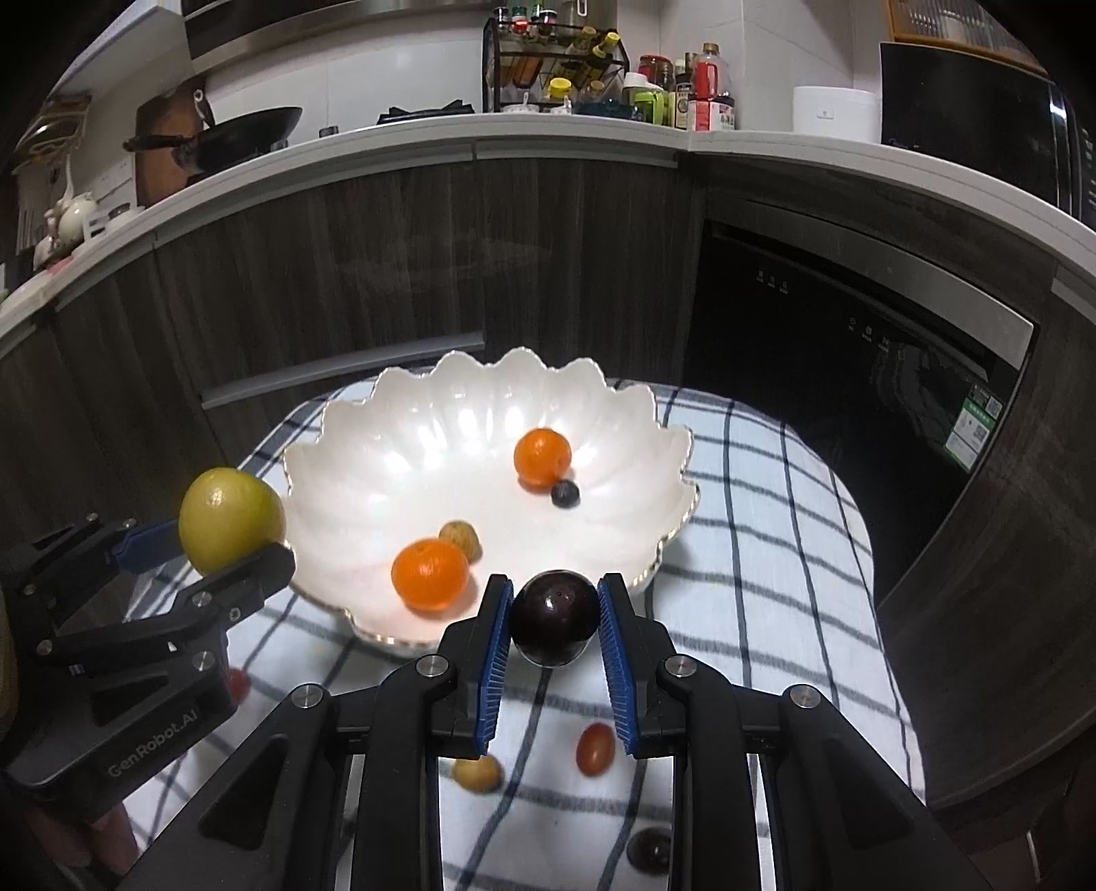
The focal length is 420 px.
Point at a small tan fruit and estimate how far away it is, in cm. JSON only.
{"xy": [459, 541], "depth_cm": 25.9}
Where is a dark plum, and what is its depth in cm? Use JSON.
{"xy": [553, 620], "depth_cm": 10.5}
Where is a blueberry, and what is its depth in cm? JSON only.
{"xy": [566, 495], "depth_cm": 30.9}
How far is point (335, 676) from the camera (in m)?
0.208
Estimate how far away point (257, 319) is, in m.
0.567
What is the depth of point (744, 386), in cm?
66.9
